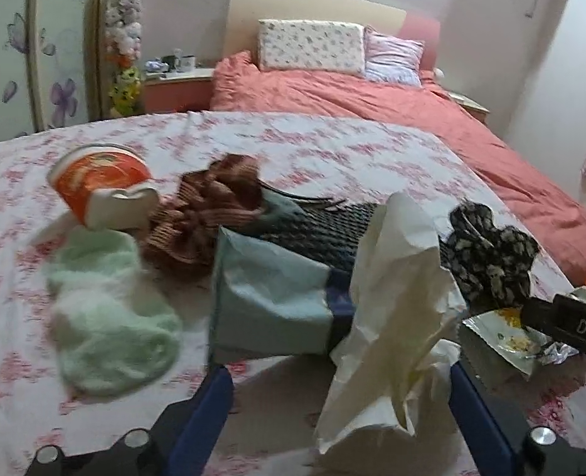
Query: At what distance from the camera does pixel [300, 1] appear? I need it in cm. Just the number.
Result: 177.4
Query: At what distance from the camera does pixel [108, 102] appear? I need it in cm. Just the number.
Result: 189.0
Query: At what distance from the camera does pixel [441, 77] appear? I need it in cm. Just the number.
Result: 218.5
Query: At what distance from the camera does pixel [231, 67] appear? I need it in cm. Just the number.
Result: 168.5
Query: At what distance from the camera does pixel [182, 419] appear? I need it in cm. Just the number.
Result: 7.7
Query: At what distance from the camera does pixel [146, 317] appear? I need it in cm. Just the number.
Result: 16.2
